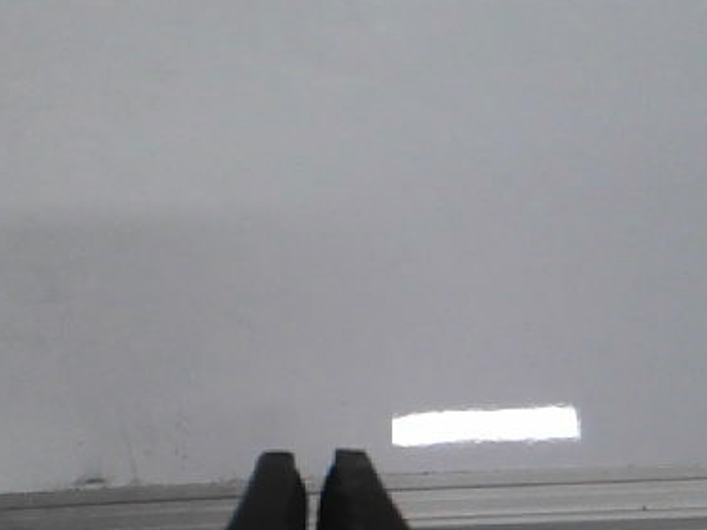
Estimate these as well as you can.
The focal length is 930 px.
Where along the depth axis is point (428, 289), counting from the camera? Approximately 18.7 centimeters
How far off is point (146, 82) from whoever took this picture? Approximately 19.6 centimeters
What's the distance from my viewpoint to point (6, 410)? Approximately 17.8 centimeters
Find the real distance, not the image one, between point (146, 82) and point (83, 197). Approximately 2.8 centimeters
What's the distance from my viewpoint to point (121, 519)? Approximately 17.2 centimeters
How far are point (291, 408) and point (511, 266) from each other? Approximately 5.3 centimeters
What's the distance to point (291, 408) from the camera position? Approximately 18.2 centimeters
